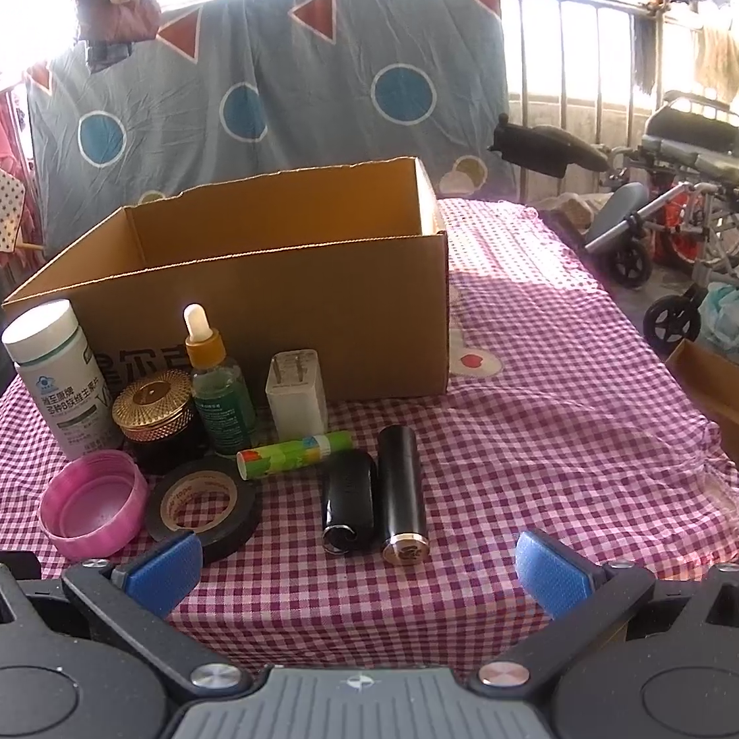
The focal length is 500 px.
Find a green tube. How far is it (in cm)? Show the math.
Position in the image: (296, 453)
Edge pixels: (238, 467), (352, 441)
Size in pixels = sqrt((352 - 238)^2 + (467 - 441)^2) = 117 px
Real size: about 6.4 cm
Distance = focal length * real size / size in pixels = 500 * 6.4 / 117 = 27.4 cm
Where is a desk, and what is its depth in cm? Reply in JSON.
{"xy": [550, 428], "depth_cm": 27.5}
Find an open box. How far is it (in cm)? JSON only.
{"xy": [260, 290], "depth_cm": 26.1}
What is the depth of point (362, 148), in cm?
143.4
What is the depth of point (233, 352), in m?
0.290
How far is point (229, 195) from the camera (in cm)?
42.0
